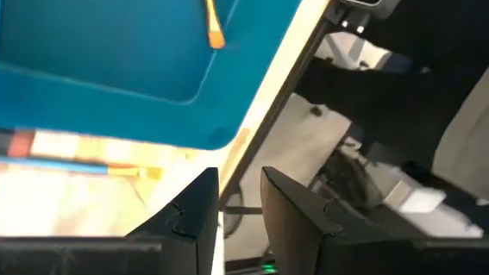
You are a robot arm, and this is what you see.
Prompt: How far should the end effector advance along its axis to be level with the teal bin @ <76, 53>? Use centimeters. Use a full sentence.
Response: The axial distance from the jaws to the teal bin @ <76, 53> is 11.5cm.

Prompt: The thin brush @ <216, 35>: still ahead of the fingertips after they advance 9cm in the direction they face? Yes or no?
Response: Yes.

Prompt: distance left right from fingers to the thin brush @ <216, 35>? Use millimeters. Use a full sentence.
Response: The left/right displacement of the thin brush @ <216, 35> relative to the tool tip is 10mm to the left.

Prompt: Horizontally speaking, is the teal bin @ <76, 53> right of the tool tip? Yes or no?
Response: No.

